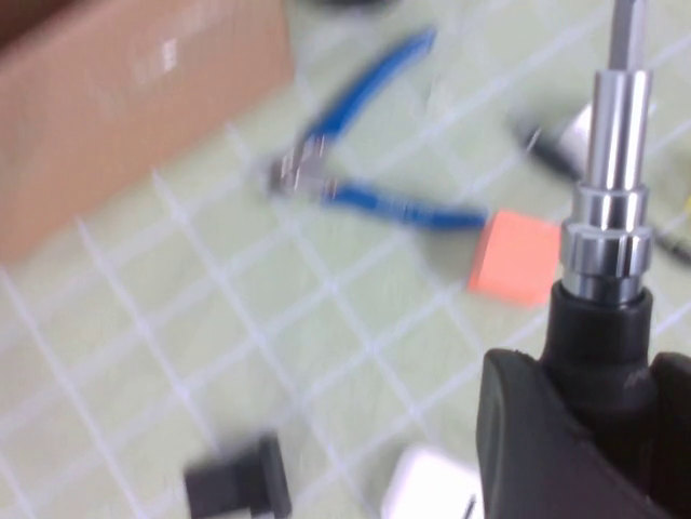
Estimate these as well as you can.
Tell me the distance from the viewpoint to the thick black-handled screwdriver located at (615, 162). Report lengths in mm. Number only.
98
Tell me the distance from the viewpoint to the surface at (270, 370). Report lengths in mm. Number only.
361
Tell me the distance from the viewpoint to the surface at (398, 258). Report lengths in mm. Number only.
371
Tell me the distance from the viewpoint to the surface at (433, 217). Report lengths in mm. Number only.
373
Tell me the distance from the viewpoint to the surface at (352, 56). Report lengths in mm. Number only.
395
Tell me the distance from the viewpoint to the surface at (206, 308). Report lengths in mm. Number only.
368
